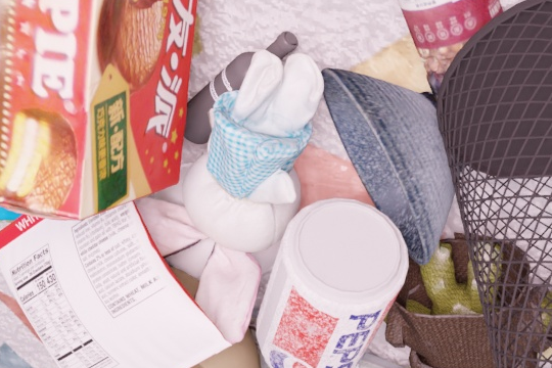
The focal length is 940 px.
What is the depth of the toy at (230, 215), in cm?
62.2
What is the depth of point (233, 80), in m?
0.611
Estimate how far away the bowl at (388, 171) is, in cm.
58.8
